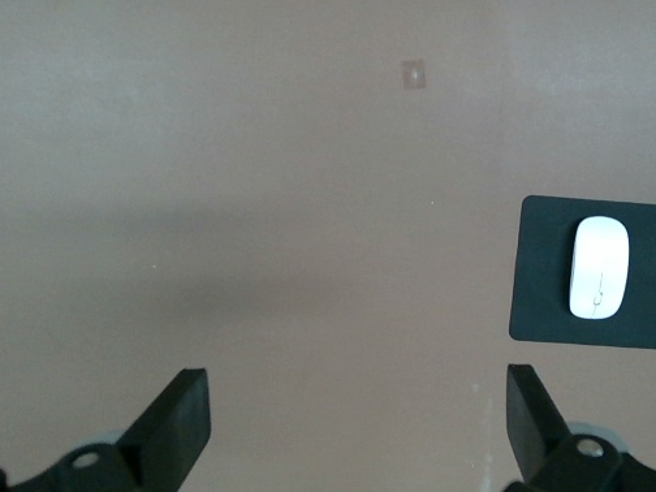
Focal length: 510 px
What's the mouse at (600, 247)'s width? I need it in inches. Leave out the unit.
2.3
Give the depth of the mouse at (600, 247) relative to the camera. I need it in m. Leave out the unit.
0.533
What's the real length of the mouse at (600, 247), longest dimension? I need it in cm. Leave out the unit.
11.0
